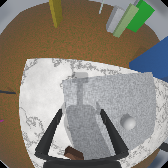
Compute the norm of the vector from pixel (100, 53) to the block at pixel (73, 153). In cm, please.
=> About 128.2 cm.
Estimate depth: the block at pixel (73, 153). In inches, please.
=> Roughly 4.8 in.
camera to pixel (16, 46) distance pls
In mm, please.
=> I'd estimate 992 mm.
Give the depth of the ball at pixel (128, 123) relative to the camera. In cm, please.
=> 14.1 cm or so.
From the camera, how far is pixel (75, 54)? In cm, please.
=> Roughly 107.9 cm.
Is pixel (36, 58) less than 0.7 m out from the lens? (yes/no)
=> No.
